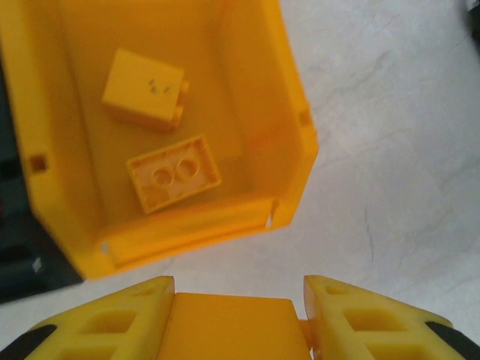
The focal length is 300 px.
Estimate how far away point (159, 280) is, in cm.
8.6
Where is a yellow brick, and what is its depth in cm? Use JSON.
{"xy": [232, 330], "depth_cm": 7.6}
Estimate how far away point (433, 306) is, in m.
0.25
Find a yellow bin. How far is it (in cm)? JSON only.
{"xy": [296, 127], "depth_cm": 14.0}
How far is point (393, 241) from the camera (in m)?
0.24
